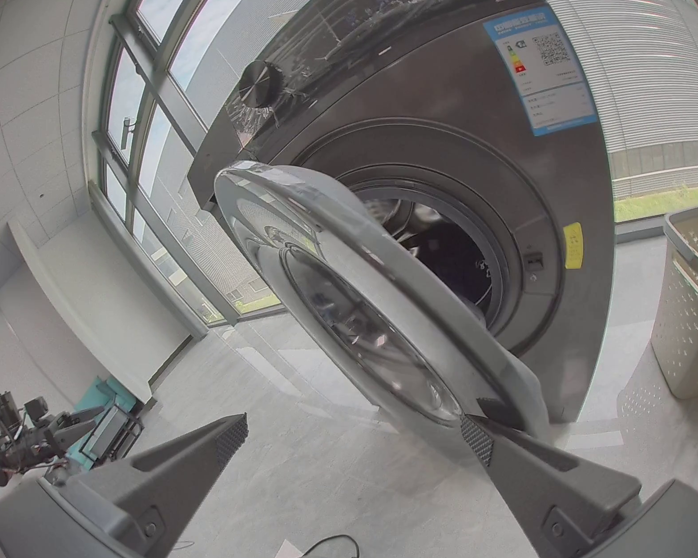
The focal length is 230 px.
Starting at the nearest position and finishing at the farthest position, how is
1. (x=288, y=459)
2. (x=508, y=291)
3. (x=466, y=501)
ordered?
1. (x=508, y=291)
2. (x=466, y=501)
3. (x=288, y=459)

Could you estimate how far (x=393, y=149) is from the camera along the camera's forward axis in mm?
227

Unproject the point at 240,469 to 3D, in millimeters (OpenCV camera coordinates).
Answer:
(-458, 781, 712)

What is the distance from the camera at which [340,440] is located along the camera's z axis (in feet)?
2.127

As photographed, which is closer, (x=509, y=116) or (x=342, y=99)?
(x=509, y=116)

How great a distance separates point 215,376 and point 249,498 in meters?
1.289

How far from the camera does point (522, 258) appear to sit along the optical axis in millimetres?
230

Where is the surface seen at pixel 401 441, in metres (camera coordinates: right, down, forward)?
(0.149, 0.456, 0.552)

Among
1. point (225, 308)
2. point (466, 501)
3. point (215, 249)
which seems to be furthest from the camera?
point (225, 308)

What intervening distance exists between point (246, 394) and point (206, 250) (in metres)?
1.503

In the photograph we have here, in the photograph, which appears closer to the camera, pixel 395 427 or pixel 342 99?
pixel 342 99

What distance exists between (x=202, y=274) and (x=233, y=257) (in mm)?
677

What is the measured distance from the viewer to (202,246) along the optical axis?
2015mm

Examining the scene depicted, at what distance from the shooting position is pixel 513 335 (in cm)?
29.2

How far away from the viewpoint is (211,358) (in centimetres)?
207.1

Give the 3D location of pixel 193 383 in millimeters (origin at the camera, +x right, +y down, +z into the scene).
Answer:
(-1478, 957, 1799)

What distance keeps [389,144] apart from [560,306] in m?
0.281

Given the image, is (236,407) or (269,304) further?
(269,304)

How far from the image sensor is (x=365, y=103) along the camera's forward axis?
204 mm

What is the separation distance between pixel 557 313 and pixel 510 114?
240 millimetres

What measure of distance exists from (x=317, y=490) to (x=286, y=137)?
84.7 cm

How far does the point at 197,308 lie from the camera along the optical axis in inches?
111.34

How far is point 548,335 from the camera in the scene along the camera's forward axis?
10.04 inches
